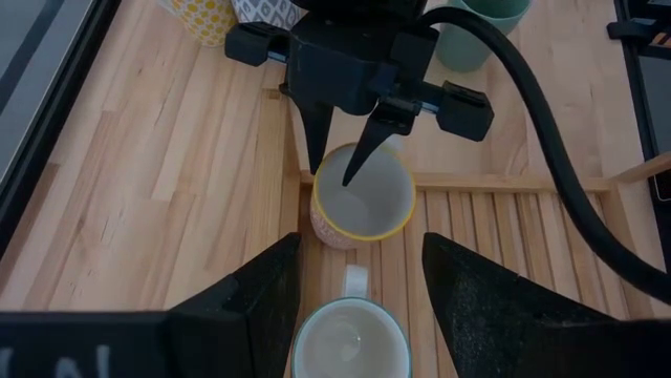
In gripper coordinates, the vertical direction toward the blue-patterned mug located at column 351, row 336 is down.
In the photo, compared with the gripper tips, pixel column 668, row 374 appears lower.
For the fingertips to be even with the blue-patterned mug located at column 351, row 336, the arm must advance 10.3 cm.
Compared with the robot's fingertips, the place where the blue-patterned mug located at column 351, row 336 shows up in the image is lower.
